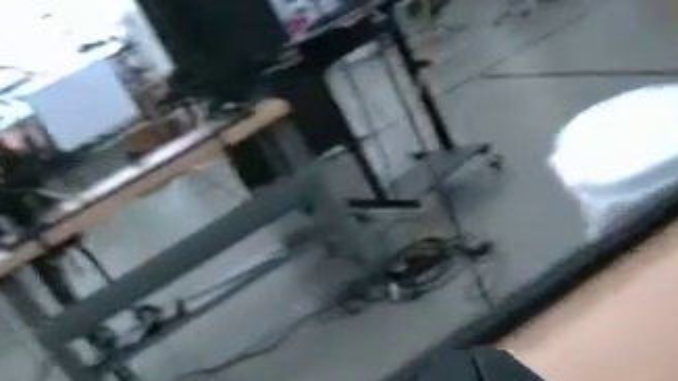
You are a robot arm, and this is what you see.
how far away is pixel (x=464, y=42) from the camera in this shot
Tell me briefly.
Estimated at 5.15 m.

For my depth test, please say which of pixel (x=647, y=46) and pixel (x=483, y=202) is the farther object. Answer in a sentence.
I'd go with pixel (x=647, y=46).

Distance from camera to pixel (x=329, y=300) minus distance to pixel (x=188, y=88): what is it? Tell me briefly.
About 0.45 m.

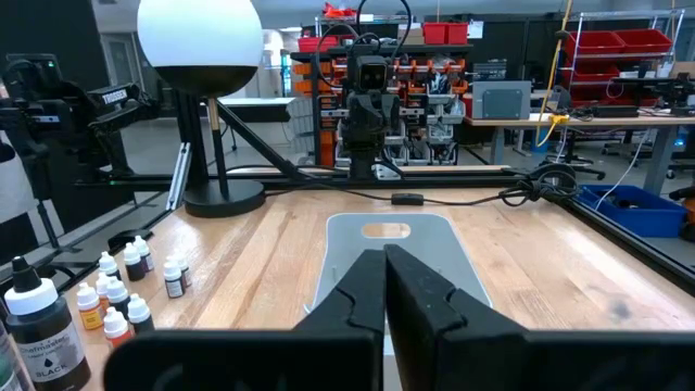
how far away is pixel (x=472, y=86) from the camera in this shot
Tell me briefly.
Estimated at 2.14 m.

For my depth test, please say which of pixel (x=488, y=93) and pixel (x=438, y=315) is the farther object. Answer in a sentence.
I'd go with pixel (x=488, y=93).

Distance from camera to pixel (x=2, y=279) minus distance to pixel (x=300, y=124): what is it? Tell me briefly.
About -2.39 m.

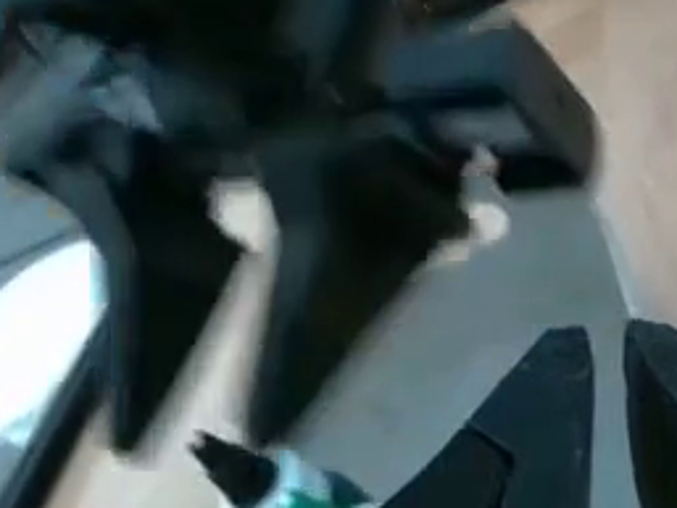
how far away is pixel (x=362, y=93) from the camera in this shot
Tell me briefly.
Estimated at 0.19 m.

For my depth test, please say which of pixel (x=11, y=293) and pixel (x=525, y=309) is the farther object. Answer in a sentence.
I'd go with pixel (x=11, y=293).

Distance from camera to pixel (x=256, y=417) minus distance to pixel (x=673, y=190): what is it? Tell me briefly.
About -0.16 m.

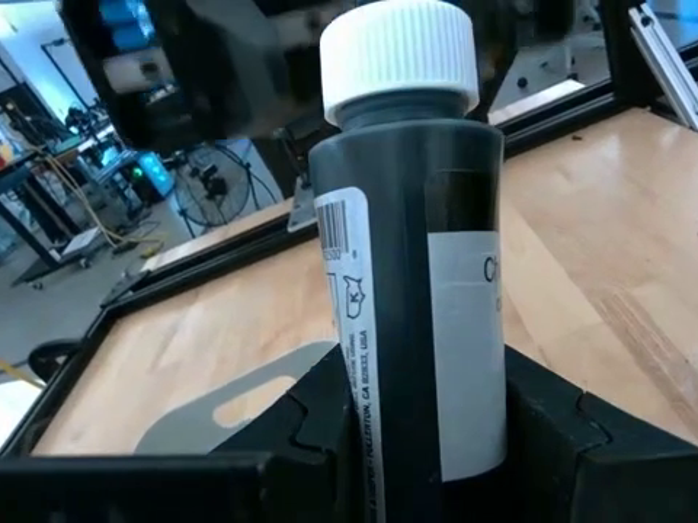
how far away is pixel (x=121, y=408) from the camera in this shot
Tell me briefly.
Estimated at 0.48 m.

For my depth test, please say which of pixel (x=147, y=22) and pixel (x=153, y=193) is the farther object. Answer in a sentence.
I'd go with pixel (x=153, y=193).

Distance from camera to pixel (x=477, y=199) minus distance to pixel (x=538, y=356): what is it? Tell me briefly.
About -0.23 m.

